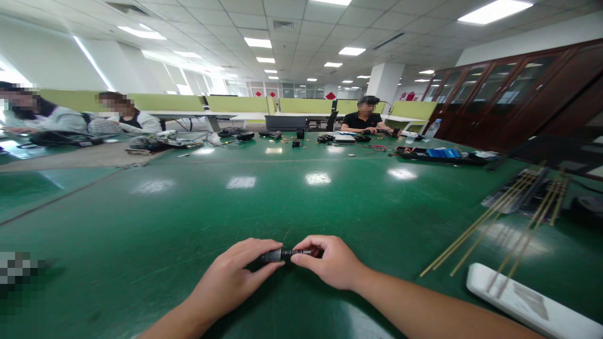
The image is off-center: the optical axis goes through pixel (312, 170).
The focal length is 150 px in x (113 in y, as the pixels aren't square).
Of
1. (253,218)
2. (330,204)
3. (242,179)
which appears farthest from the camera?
(242,179)

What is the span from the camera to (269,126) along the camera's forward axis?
1.615 metres

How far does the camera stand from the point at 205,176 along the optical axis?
23.93 inches

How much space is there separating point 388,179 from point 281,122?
1.416 m

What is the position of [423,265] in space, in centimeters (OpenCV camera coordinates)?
(21.9, 25.0, 28.9)

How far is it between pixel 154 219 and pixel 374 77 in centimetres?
698.1

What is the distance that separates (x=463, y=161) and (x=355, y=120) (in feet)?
3.898

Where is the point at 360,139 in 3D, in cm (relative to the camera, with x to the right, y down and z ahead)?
(37.4, -31.6, 114.0)

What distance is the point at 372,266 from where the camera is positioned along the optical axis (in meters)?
0.285

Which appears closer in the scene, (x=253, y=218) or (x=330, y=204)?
(x=253, y=218)

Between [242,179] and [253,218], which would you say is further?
[242,179]

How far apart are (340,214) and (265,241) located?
0.225 meters

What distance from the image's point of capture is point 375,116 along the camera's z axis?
5.335ft

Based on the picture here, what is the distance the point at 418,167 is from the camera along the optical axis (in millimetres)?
739

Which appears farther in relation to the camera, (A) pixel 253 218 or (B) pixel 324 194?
(B) pixel 324 194

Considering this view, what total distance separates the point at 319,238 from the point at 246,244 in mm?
127

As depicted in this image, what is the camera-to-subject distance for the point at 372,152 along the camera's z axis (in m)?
0.928

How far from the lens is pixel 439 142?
50.96 inches

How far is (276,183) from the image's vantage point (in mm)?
559

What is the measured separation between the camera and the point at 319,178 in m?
0.607

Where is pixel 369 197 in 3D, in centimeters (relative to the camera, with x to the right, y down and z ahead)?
(19.1, 12.3, 49.2)

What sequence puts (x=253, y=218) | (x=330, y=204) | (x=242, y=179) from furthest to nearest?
1. (x=242, y=179)
2. (x=330, y=204)
3. (x=253, y=218)

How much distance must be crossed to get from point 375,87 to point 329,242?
7069 millimetres
